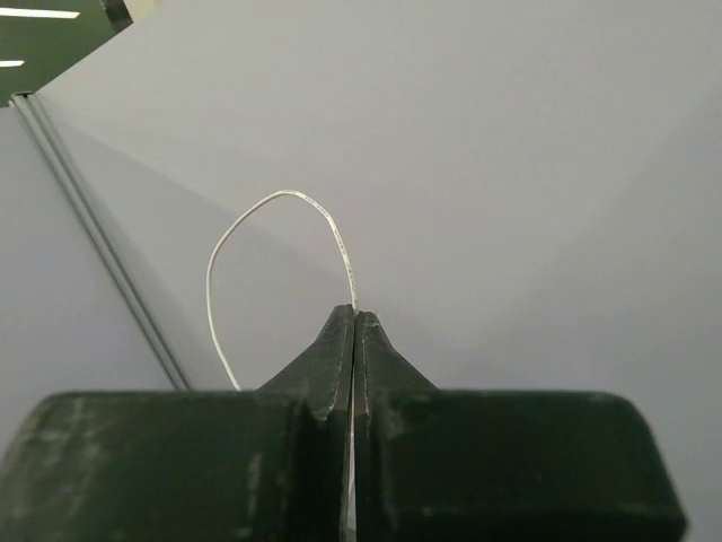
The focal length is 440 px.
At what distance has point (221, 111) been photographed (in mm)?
607

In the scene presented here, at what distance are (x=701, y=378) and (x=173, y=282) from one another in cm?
79.8

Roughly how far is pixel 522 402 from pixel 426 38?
495 mm

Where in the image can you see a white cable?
(236, 224)

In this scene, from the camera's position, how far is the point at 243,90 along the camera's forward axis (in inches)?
22.82

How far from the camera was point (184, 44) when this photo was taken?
58.8 centimetres

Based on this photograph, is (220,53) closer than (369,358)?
No

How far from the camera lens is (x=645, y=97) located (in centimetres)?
39.2

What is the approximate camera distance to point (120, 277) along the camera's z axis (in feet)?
2.741

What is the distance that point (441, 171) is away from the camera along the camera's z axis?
507 millimetres

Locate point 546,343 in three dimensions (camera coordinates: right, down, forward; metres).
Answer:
(0.222, 0.089, 0.531)

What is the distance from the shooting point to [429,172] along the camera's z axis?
1.687ft

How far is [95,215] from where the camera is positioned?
2.694ft

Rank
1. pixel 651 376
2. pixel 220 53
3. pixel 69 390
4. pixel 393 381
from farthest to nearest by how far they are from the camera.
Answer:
1. pixel 69 390
2. pixel 220 53
3. pixel 651 376
4. pixel 393 381

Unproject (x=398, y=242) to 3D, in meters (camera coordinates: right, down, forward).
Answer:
(0.046, -0.036, 0.570)

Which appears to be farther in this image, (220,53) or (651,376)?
(220,53)

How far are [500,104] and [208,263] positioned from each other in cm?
52.6

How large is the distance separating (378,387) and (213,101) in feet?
2.027
